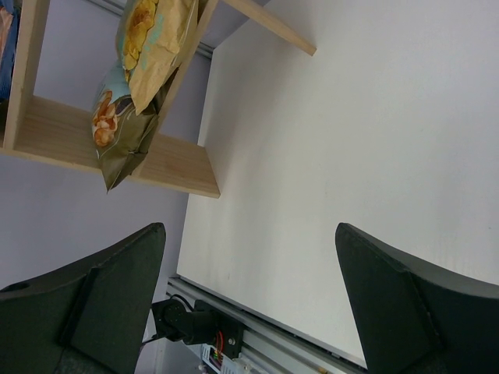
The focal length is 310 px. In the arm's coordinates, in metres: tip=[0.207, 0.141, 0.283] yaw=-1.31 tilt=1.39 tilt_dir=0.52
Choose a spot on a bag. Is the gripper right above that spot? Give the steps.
Bag: at (157, 29)
Spot straight below the gripper: (476, 269)
Error right in the image ≈ -0.233 m
Error up in the image ≈ 0.358 m
Image right, in the arm's axes = (cos(yaw), sin(yaw)) = (cos(-1.31), sin(-1.31)) = (0.258, -0.966)
Image up, in the arm's axes = (-sin(yaw), cos(yaw)) = (0.966, 0.258)
Move = error right × image right + error up × image up = -0.233 × (0.258, -0.966) + 0.358 × (0.966, 0.258) = (0.286, 0.317) m
Target = tip + move = (0.207, 0.141) + (0.286, 0.317) = (0.493, 0.458) m
Length of the move = √(0.286² + 0.317²) = 0.427 m
Lined up (within 0.02 m)? 0.427 ≥ 0.02, so no
